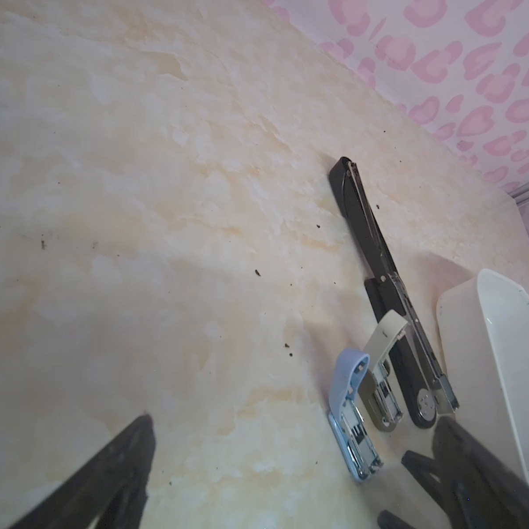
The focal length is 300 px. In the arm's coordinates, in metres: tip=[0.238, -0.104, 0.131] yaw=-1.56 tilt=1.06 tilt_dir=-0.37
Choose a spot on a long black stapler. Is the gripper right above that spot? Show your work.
Long black stapler: pixel (423, 382)
Spot straight below the gripper: (178, 433)
Gap right in the image ~ 0.232 m
Gap up in the image ~ 0.039 m
Image right, in the arm's axes = (cos(yaw), sin(yaw)) = (cos(-1.56), sin(-1.56)) = (0.011, -1.000)
Image up, in the arm's axes = (-sin(yaw), cos(yaw)) = (1.000, 0.011)
Move = gap right * image right + gap up * image up = 0.232 * (0.011, -1.000) + 0.039 * (1.000, 0.011) = (0.042, -0.232) m
New position = tip + move = (0.238, -0.104) + (0.042, -0.232) = (0.280, -0.336) m
Distance to move = sqrt(0.042**2 + (-0.232)**2) = 0.236 m
Lined up (within 0.02 m)? 0.236 >= 0.02, so no
